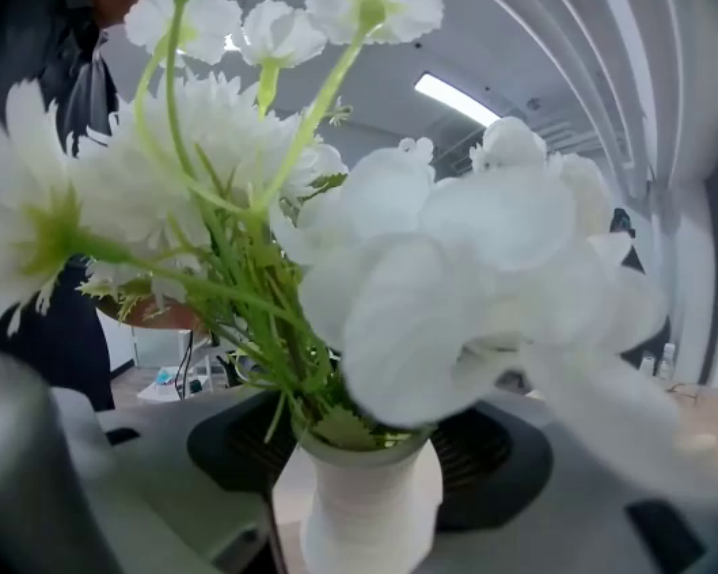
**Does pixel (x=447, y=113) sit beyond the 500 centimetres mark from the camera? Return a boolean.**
false

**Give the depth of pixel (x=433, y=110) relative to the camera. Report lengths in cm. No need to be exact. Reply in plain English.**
The estimated depth of pixel (x=433, y=110) from the camera is 210 centimetres.

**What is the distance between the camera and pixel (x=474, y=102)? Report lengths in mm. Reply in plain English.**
Pixel (x=474, y=102) is at a depth of 1360 millimetres.

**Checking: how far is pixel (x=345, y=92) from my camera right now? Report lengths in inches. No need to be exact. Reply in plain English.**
Along the camera's viewing axis, pixel (x=345, y=92) is 74 inches out.

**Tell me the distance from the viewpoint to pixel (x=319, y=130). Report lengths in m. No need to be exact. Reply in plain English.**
Pixel (x=319, y=130) is at a depth of 2.56 metres.

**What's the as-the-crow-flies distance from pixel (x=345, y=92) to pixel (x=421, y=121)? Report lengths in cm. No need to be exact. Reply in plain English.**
The 3D distance between pixel (x=345, y=92) and pixel (x=421, y=121) comes to 113 centimetres.

